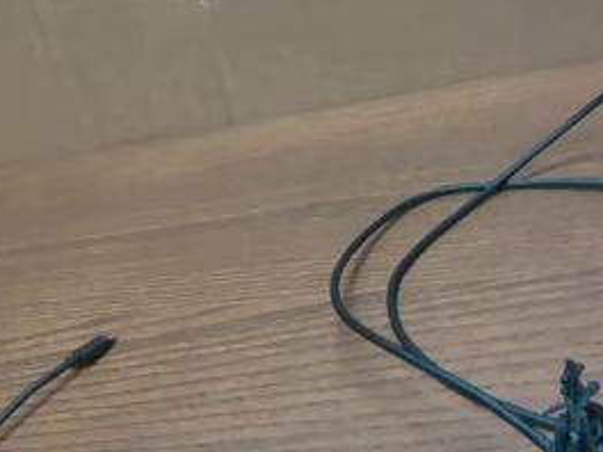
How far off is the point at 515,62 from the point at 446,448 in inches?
14.84

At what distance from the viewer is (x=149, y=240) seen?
0.509m

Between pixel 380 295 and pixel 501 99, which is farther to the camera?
pixel 501 99

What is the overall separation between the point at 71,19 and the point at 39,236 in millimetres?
199

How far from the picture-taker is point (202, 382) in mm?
380

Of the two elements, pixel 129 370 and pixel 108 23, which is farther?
pixel 108 23

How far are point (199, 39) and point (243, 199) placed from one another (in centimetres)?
16.9

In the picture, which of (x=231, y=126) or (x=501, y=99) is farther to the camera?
(x=231, y=126)

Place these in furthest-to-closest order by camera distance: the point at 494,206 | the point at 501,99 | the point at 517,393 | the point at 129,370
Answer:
the point at 501,99
the point at 494,206
the point at 129,370
the point at 517,393

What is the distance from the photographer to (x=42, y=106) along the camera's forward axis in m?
0.663

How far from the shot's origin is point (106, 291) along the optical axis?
0.468m

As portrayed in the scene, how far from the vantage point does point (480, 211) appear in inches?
17.94

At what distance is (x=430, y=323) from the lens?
38.4 centimetres

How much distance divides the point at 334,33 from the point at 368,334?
307 mm

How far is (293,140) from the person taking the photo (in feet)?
1.954

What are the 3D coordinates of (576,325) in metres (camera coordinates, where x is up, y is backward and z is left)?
(-0.044, -0.363, -0.124)

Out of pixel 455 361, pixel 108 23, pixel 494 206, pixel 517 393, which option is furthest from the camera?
pixel 108 23

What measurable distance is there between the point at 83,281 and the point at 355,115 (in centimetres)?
26.1

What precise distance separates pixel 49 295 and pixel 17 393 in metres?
0.093

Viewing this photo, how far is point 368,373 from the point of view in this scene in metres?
0.363

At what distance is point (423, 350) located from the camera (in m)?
0.369

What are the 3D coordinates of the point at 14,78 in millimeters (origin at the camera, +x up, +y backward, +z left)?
(136, -651, 266)

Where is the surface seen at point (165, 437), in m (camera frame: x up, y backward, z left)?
(-0.099, -0.353, 0.065)
